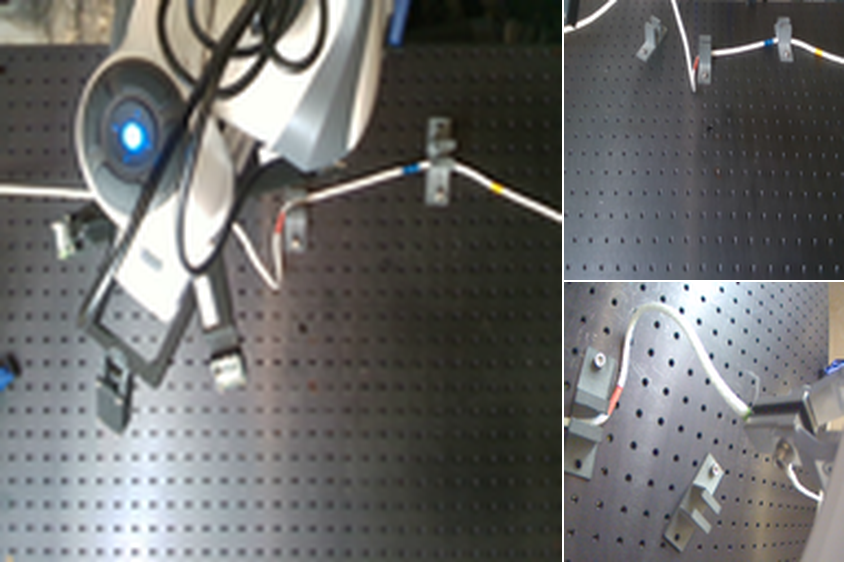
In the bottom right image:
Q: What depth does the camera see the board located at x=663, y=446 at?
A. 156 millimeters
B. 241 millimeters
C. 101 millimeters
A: B.
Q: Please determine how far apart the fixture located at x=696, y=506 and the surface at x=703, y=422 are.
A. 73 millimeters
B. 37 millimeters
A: A.
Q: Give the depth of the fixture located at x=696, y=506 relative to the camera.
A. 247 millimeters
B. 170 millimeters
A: A.
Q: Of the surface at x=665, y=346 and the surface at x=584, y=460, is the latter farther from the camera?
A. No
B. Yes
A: A.
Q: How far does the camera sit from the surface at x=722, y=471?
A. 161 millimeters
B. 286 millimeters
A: B.
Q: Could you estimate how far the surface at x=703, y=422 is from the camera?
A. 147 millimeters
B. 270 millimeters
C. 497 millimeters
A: B.
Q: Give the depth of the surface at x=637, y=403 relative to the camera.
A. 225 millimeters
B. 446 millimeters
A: A.
